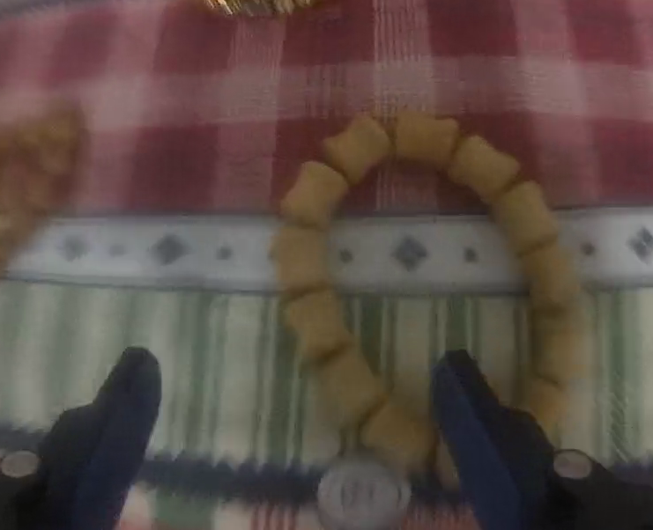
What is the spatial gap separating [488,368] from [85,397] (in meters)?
0.108

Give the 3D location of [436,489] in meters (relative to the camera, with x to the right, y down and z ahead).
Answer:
(0.027, 0.055, 0.123)

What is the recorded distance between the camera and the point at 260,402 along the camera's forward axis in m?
0.133

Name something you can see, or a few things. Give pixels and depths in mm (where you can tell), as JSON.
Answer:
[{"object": "tan bead bracelet", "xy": [427, 272]}, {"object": "round snap", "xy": [360, 494], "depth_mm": 125}]

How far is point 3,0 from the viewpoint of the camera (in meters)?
0.179

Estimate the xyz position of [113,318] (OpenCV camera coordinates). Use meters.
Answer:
(-0.059, 0.016, 0.143)

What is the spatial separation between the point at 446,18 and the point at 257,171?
7.5 cm

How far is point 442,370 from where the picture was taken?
112 millimetres

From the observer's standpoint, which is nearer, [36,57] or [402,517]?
[402,517]

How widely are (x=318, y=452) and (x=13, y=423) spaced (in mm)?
92

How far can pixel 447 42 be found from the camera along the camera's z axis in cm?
14.9

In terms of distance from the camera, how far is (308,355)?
5.15 inches

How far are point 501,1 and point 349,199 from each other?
0.082 meters

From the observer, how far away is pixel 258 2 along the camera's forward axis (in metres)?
0.159

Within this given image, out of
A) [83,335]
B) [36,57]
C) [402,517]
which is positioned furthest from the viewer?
[36,57]

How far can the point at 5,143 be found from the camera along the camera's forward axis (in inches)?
6.29

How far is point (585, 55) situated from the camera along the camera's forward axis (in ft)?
0.468
